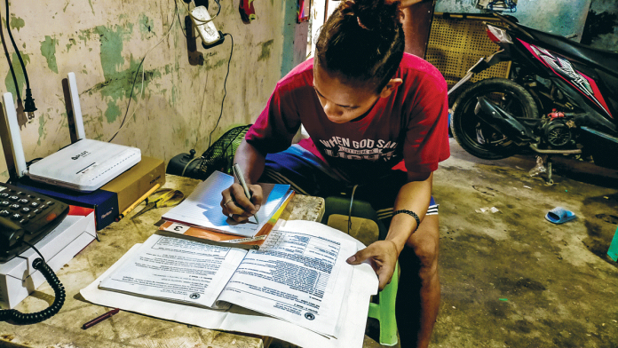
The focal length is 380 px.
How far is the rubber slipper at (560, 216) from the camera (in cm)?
233.4
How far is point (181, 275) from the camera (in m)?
0.725
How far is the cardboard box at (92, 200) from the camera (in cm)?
85.5
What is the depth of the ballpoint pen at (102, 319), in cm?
61.8
